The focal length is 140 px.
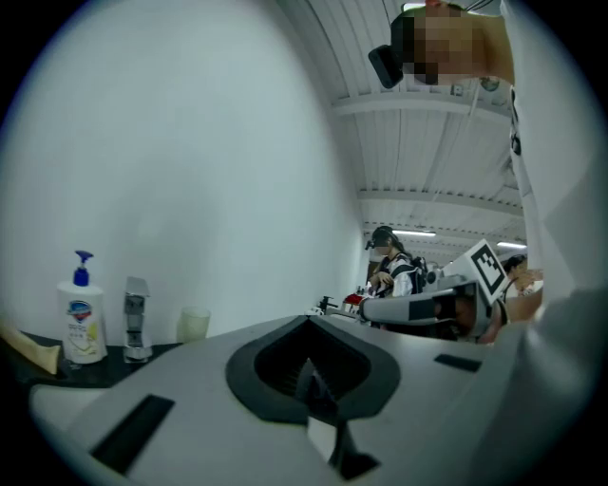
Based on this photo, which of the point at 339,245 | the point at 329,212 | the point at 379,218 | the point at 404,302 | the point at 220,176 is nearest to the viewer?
the point at 404,302

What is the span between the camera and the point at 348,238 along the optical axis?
85.46 inches

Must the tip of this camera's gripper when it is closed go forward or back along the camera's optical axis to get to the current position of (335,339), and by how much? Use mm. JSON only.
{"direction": "back", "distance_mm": 40}

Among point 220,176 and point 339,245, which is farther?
point 339,245

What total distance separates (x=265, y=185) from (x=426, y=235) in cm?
490.5

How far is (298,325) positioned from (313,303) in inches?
44.14

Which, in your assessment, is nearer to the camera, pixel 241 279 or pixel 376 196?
pixel 241 279

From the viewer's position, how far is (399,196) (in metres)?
2.705

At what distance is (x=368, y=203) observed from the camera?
10.986ft

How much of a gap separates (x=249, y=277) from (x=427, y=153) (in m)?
2.961

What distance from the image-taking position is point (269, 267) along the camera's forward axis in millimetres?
617

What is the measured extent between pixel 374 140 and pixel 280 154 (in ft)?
6.985

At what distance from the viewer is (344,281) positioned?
211.1 centimetres

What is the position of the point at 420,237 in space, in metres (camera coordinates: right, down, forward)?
(3.600, -0.167, 3.866)

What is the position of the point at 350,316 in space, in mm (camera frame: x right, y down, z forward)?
(433, 743, 1320)

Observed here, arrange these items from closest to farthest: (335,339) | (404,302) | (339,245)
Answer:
1. (335,339)
2. (404,302)
3. (339,245)

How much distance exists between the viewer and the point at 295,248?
814 mm

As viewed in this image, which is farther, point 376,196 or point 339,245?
point 376,196

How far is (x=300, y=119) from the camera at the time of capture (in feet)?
2.452

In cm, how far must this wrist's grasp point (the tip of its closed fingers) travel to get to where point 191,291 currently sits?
39.8

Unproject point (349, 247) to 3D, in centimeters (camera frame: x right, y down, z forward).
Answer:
(67.7, 6.9, 225.0)

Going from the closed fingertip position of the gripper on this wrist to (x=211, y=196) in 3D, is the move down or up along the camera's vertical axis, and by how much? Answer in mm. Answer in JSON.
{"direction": "up", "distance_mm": 190}

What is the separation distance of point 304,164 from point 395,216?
143.35 inches

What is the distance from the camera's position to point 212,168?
1.143 ft

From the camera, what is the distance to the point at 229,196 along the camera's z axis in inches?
16.35

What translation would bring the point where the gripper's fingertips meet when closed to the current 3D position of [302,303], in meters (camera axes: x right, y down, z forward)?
(-0.038, 0.363, 0.832)

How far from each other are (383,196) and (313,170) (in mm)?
2554
